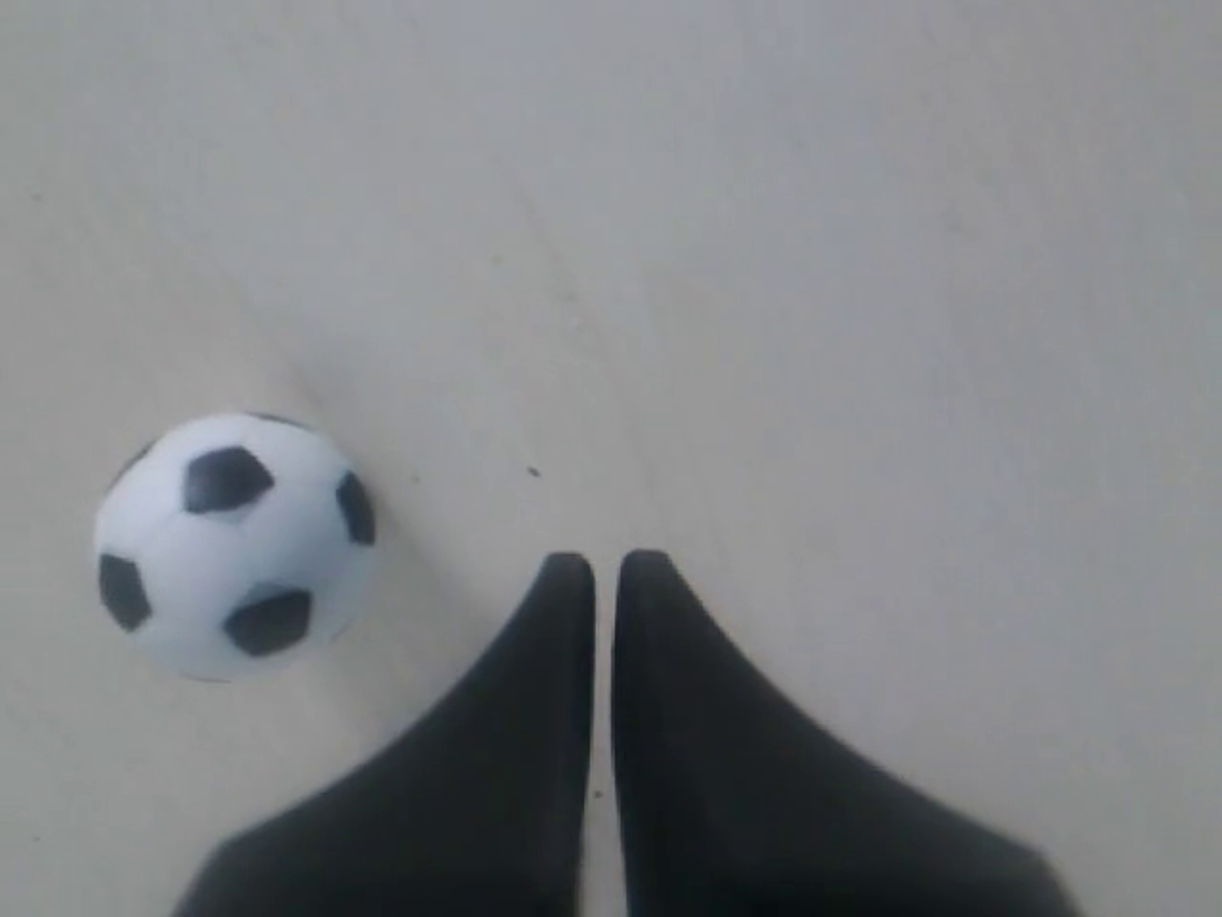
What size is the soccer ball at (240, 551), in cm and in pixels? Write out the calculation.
Actual size ≈ 3.3 cm
Opposite edges: (153, 446), (320, 647)
Apparent size = sqrt((320 - 153)^2 + (647 - 446)^2) = 261 px
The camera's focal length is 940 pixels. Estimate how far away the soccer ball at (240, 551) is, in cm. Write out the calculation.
Distance from the camera = focal length * actual size / apparent size = 940 * 3.3 / 261 = 11.9 cm
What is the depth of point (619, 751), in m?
0.109
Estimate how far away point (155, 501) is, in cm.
11.4
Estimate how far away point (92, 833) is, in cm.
18.8
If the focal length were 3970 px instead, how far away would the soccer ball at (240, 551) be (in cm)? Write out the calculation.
Distance from the camera = focal length * actual size / apparent size = 3970 * 3.3 / 261 = 50.2 cm
